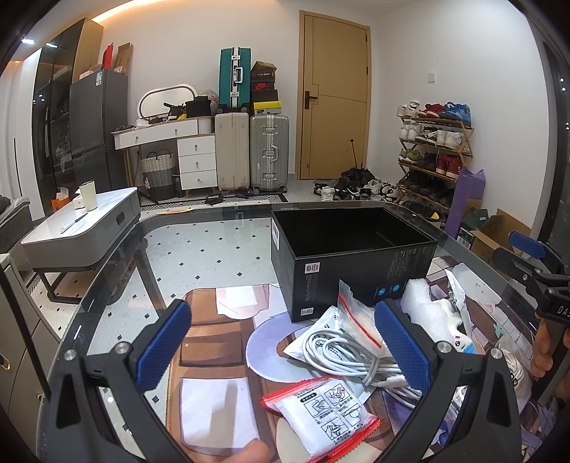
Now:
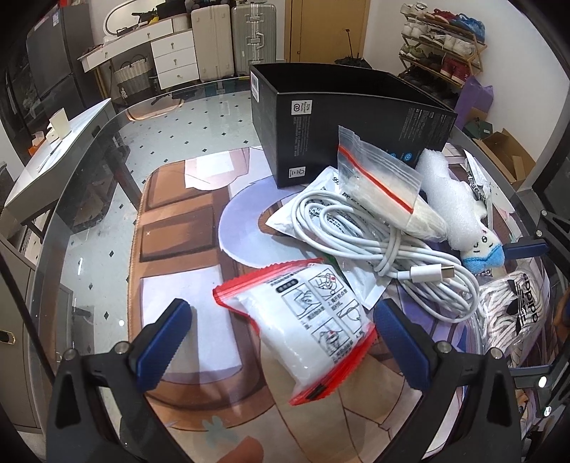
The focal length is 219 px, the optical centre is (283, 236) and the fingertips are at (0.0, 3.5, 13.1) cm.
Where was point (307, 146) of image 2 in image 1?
[315, 294]
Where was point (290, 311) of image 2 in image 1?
[309, 413]
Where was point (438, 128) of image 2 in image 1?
[421, 259]
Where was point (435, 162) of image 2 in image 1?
[417, 290]
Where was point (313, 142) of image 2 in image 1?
[320, 289]
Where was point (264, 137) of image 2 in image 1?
[281, 278]
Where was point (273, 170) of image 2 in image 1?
[288, 307]
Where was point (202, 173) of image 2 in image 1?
[231, 303]
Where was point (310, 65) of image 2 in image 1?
[319, 211]
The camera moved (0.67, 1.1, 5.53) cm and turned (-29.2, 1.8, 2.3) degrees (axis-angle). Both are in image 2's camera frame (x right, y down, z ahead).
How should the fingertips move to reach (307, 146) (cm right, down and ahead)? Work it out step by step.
Match in image 1: (315, 294)
Lens distortion: too large to triangulate
Estimated depth ~ 14.2 cm
Right of the camera ~ 1.6 cm
Down from the camera ~ -6.2 cm
Offset = (right, down, depth) - fingertips = (1.6, -6.2, 14.2) - (0.0, 3.5, 13.1) = (1.6, -9.7, 1.1) cm
Would closing now pinch that exact spot? no
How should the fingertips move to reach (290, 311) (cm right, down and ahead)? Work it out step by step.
Match in image 1: (309, 413)
Lens distortion: too large to triangulate
Estimated depth ~ 9.0 cm
Right of the camera = (x - centre x) * depth / focal length = (290 - 283) * 9.0 / 219 = 0.3 cm
Down from the camera = (y - centre y) * depth / focal length = (311 - 236) * 9.0 / 219 = 3.1 cm
Offset = (right, down, depth) - fingertips = (0.3, 3.1, 9.0) - (0.0, 3.5, 13.1) = (0.3, -0.4, -4.1) cm
Would closing now pinch that exact spot? maybe
